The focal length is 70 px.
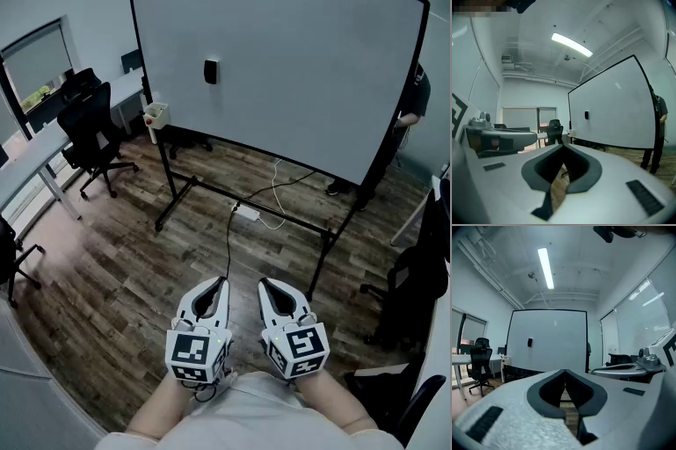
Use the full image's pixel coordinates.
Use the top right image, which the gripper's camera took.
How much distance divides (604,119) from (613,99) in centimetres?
23.9

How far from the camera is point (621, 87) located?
1.625ft

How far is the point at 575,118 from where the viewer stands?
109.4cm

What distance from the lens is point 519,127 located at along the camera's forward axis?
6.950 ft

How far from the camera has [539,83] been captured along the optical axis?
260.3cm

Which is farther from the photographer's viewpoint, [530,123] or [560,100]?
[560,100]

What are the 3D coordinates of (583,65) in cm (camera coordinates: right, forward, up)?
(84.4, 249.3, 201.7)

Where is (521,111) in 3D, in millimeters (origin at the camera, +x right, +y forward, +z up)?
(-1581, 2218, 22)

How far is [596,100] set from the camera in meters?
0.753

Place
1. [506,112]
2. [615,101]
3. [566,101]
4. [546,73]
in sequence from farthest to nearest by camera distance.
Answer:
[566,101] → [546,73] → [506,112] → [615,101]

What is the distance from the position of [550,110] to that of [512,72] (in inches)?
79.70

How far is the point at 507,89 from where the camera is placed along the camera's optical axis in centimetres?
200.2

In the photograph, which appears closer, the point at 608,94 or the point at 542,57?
the point at 608,94

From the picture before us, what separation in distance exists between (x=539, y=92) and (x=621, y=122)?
107.91 inches

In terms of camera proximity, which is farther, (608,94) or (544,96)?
(544,96)

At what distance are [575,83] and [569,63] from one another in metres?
0.944

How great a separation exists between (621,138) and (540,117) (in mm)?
2520

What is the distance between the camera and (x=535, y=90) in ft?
8.206

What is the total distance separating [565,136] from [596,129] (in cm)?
213.6

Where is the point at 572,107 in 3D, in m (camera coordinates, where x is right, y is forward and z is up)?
(0.153, 1.170, 0.082)

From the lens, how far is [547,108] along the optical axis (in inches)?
105.93

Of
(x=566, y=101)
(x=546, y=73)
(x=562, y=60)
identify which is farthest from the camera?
(x=566, y=101)

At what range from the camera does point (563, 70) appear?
8.835 ft
